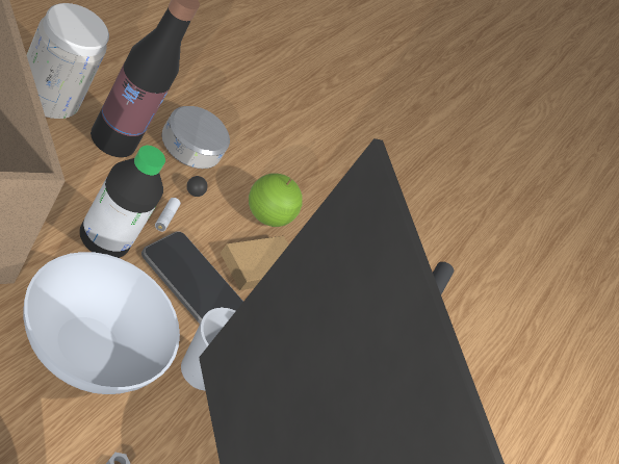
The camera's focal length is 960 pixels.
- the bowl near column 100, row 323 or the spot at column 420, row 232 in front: bowl near column 100, row 323
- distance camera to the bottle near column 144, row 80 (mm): 1088
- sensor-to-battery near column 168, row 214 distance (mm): 1139
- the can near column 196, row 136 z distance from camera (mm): 1218
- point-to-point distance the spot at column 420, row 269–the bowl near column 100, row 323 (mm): 480
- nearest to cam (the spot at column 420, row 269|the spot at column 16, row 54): spot at column 420, row 269
